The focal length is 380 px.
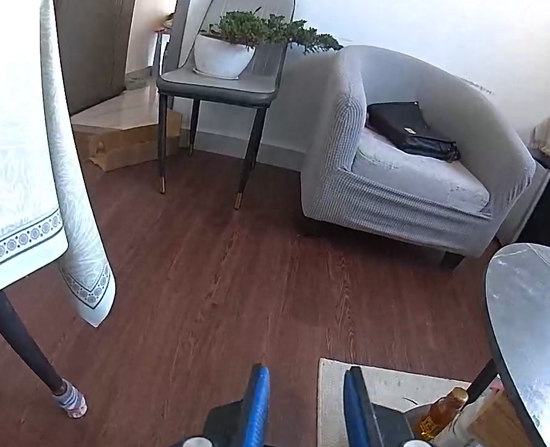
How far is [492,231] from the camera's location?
114.7cm

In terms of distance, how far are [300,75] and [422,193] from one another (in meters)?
0.791

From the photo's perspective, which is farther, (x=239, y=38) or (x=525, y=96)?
(x=525, y=96)

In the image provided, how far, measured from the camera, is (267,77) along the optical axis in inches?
55.55

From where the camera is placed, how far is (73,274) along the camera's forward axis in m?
0.427

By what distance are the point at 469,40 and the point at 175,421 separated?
1.760 m

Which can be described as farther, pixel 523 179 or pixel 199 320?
pixel 523 179

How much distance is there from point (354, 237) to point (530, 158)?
70.1 centimetres

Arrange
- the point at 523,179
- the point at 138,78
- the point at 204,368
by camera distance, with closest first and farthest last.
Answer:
the point at 204,368, the point at 523,179, the point at 138,78

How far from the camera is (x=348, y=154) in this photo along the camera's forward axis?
1.067 meters

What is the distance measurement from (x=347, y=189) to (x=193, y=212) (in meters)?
0.540

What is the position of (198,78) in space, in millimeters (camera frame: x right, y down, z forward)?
(-273, -513, 1238)

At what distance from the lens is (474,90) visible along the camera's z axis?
4.358 feet

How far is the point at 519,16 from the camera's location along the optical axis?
1.253 metres

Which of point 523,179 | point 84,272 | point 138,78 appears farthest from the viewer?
point 138,78

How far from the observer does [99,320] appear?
468mm

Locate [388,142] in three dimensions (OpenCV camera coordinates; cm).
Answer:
(38.6, -28.8, 124.7)

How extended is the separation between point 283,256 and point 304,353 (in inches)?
15.16

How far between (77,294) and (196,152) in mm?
1395

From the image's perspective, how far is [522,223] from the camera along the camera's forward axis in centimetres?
147.3

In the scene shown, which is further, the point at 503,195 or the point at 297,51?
the point at 297,51

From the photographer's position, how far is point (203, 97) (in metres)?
1.192

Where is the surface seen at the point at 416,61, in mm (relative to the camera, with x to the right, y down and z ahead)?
(575, -707, 1413)
